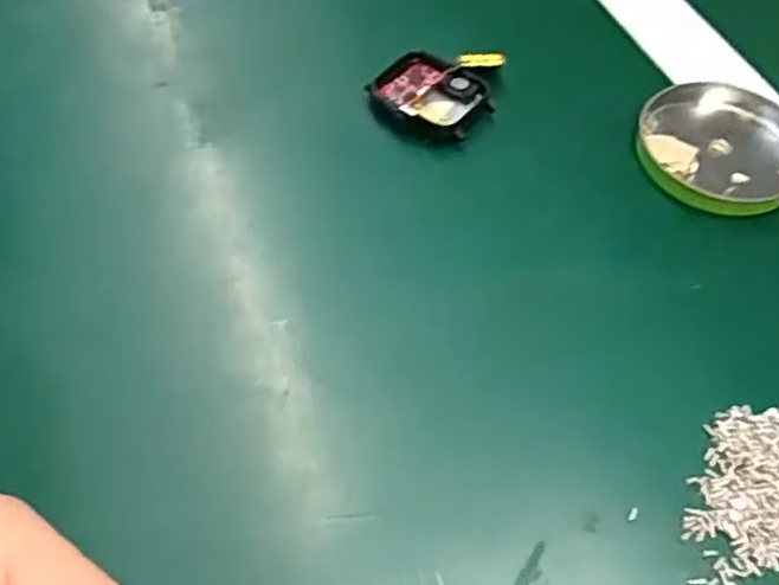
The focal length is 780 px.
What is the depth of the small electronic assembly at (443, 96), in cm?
32.0
